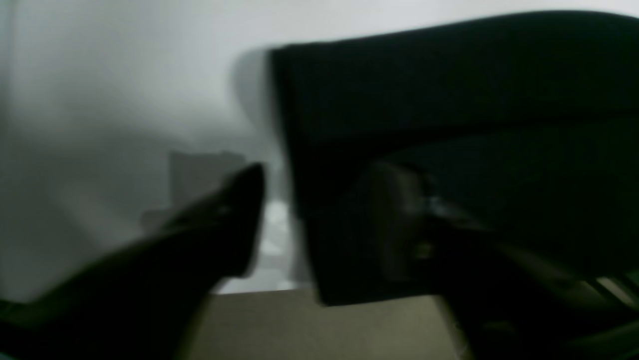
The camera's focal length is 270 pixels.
| viewer distance to the point at x=460, y=27 | 13.4cm |
| distance from camera to the point at x=487, y=143 | 13.6cm |
| range the point at x=71, y=95 to the point at x=38, y=23 | 3.7cm |
